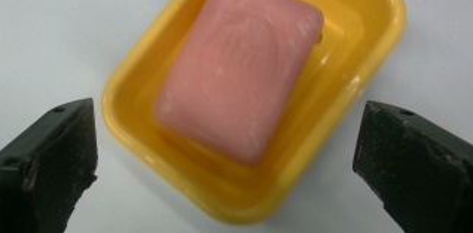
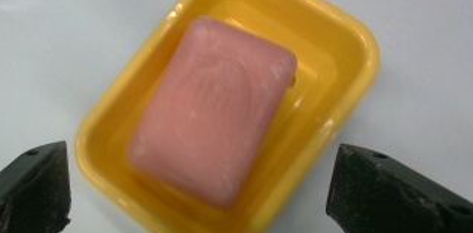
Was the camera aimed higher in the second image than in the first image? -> yes
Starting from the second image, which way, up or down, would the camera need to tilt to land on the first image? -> down
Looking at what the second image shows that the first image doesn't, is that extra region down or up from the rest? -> up
